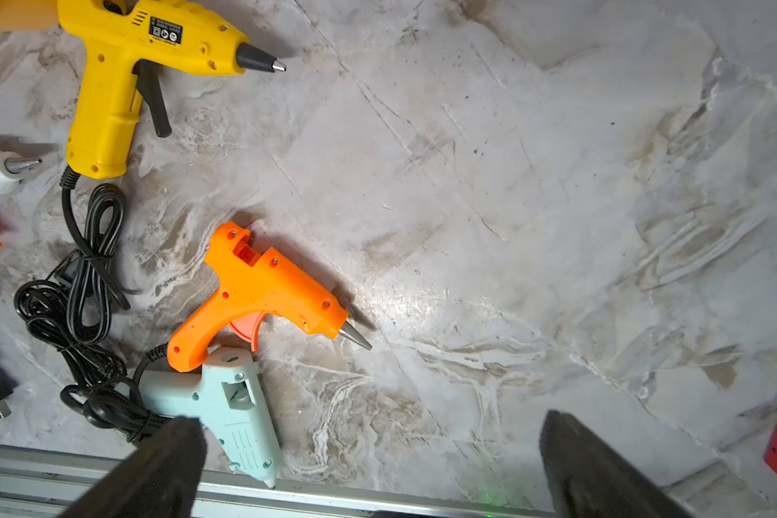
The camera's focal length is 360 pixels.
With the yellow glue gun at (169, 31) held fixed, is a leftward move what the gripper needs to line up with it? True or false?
true
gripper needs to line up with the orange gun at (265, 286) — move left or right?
left
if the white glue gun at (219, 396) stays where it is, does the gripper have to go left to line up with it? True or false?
true
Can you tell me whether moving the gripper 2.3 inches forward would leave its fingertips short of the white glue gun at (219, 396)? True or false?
true
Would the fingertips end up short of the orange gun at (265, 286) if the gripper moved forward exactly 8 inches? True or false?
false
